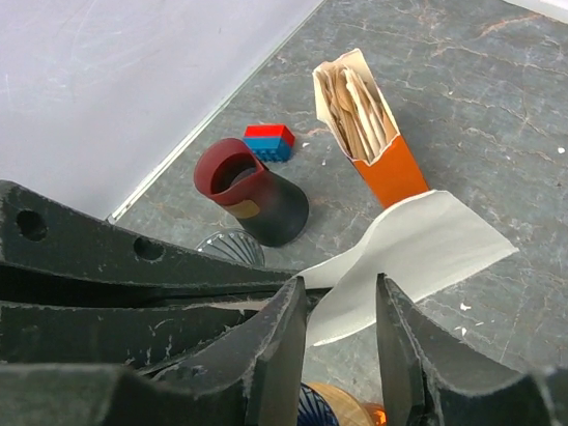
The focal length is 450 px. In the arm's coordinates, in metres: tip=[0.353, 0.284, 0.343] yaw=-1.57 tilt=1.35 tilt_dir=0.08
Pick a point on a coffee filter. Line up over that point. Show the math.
Coffee filter: at (406, 247)
Going straight down, the gripper lands at: (464, 393)
Gap right in the image ≈ 0.019 m (measured parallel to the ground, though from here the point appears left of the landing spot)
Gap up in the image ≈ 0.018 m
Image right, in the arm's axes = (cos(yaw), sin(yaw)) = (cos(-1.57), sin(-1.57)) = (0.001, -1.000)
Image up, in the arm's axes = (-sin(yaw), cos(yaw)) = (1.000, 0.001)
Move = gap right × image right + gap up × image up = 0.019 × (0.001, -1.000) + 0.018 × (1.000, 0.001) = (0.018, -0.019) m
New position = tip + move = (0.353, 0.284) + (0.018, -0.019) = (0.371, 0.265) m
Length of the move = √(0.018² + (-0.019)²) = 0.026 m
Already lined up (within 0.02 m)? 0.026 ≥ 0.02, so no
